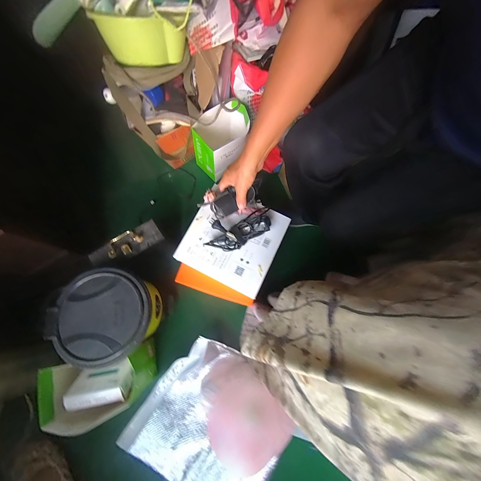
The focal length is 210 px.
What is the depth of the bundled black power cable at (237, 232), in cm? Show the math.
Edges: (203, 243), (270, 226)
Physical size ≈ 20.6 cm
Apparent size = √((270 - 203)² + (243 - 226)²) = 69 px
Depth = focal length · physical size / apparent size = 210 · 20.6 / 69 = 62.7 cm
